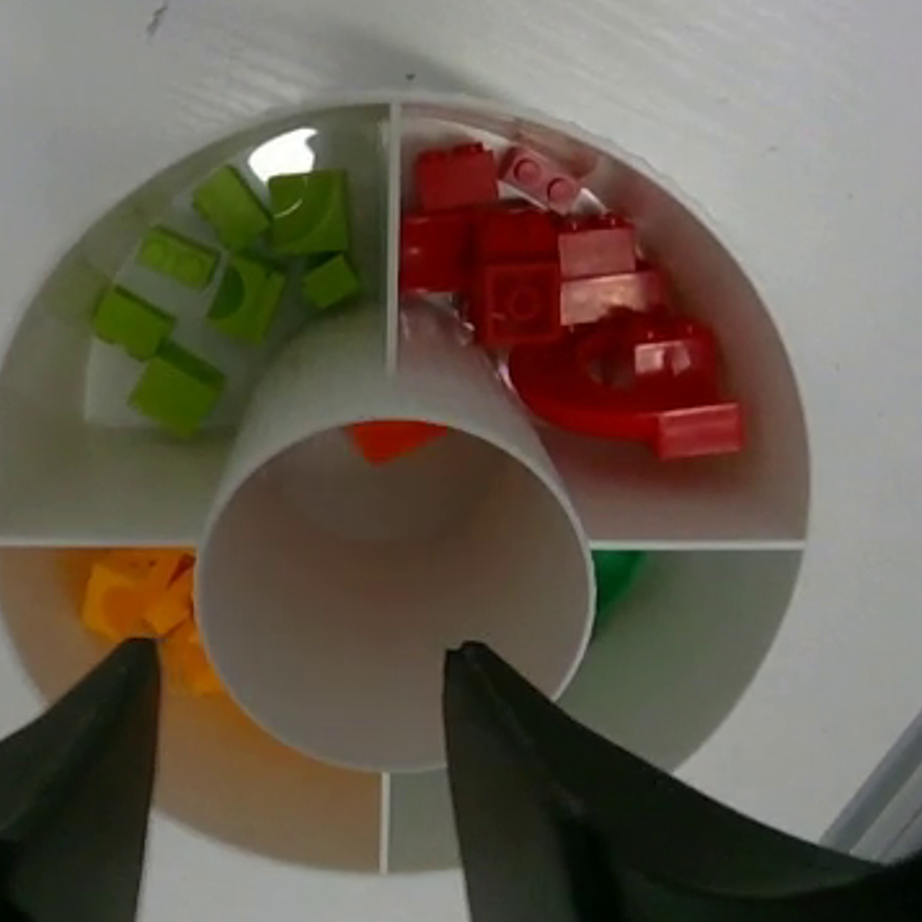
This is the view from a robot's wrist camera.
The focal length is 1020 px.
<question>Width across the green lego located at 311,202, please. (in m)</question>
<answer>approximately 0.015 m</answer>
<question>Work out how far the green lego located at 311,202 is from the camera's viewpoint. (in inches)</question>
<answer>approximately 8.2 in</answer>
